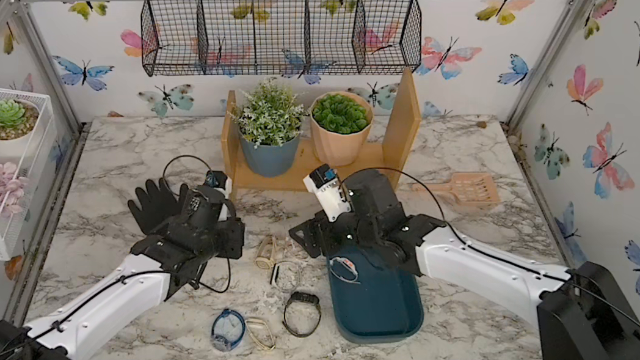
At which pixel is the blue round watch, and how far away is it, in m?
(228, 326), 0.890 m
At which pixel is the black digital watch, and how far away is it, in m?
(305, 296), 0.874 m
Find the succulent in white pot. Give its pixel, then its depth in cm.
(5, 126), 72.6 cm
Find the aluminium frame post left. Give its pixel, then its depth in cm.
(14, 0), 94.7 cm
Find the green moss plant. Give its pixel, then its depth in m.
(338, 113), 0.981 m
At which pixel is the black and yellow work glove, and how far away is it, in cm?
(154, 206), 105.4 cm
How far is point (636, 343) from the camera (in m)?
0.474
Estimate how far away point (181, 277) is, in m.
0.615
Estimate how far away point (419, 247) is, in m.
0.617
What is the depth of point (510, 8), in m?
1.015
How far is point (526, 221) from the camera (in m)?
1.043
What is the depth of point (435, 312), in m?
0.912
